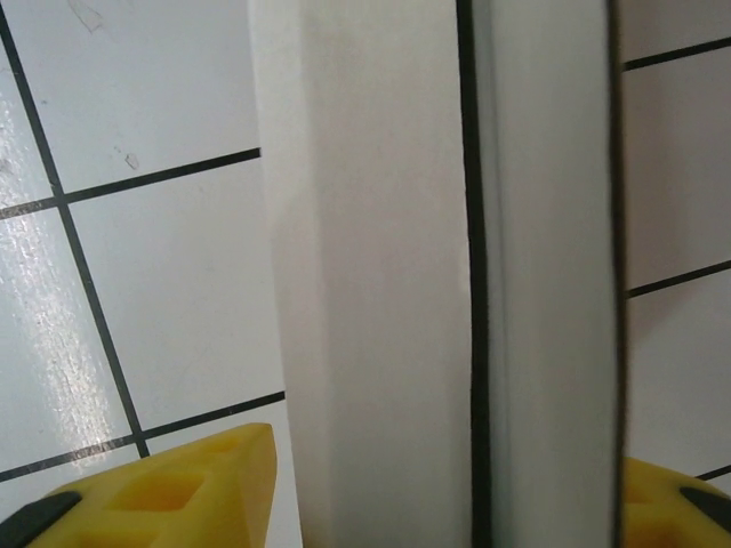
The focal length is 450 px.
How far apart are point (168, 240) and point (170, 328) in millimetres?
36

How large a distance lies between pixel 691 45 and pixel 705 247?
91mm

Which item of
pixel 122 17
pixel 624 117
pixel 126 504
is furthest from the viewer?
pixel 624 117

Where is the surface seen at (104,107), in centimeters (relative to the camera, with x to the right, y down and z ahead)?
(-10.1, -6.6, 17.3)

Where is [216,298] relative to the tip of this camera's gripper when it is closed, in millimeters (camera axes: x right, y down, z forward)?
(-63, -26, 91)

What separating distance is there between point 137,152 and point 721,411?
0.949ft

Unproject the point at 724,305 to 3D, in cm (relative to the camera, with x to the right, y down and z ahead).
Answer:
(17.1, 1.3, 21.3)

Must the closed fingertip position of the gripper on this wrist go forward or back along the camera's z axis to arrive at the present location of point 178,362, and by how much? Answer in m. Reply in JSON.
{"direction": "forward", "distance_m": 0.092}

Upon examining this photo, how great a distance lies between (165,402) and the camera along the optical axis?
185 mm

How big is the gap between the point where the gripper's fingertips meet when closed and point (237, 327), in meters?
0.109

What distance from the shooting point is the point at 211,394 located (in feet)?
0.615

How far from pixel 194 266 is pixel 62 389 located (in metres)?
0.073

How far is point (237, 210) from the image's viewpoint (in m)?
0.182

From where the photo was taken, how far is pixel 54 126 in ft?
0.563

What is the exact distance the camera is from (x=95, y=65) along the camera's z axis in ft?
0.562

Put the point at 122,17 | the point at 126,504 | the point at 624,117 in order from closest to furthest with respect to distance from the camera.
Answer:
the point at 126,504, the point at 122,17, the point at 624,117

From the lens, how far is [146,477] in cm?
7.0

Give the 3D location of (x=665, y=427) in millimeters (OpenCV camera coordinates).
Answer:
(144, 71, 215)

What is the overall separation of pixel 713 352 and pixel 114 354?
270mm

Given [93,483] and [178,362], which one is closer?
[93,483]

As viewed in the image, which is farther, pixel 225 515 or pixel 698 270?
pixel 698 270

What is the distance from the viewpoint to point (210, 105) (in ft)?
0.583

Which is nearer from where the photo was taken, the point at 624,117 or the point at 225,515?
the point at 225,515

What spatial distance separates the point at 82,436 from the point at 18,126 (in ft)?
0.408

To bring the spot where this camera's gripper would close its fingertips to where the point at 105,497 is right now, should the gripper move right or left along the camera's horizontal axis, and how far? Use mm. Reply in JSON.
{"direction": "left", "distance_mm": 39}

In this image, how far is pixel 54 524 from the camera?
0.058 m

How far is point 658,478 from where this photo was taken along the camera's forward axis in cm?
6.5
